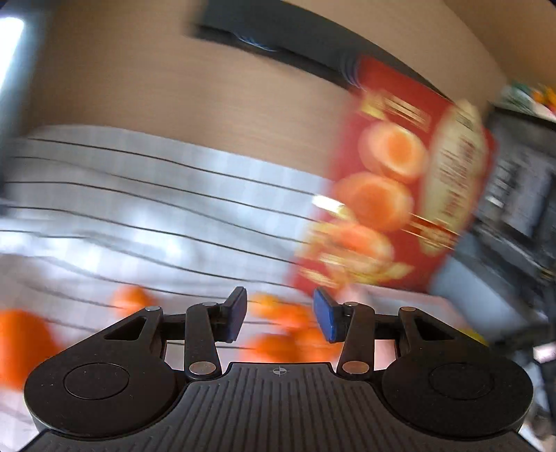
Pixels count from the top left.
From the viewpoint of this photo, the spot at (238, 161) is 13.5 inches away.
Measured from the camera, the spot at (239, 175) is 13.8 inches away.
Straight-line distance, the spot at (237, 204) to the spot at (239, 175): 1.7 inches.
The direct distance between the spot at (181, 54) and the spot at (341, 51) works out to 8.4 inches.
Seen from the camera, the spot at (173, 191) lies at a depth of 12.0 inches.
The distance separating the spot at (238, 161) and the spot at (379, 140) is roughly 7.4 inches.
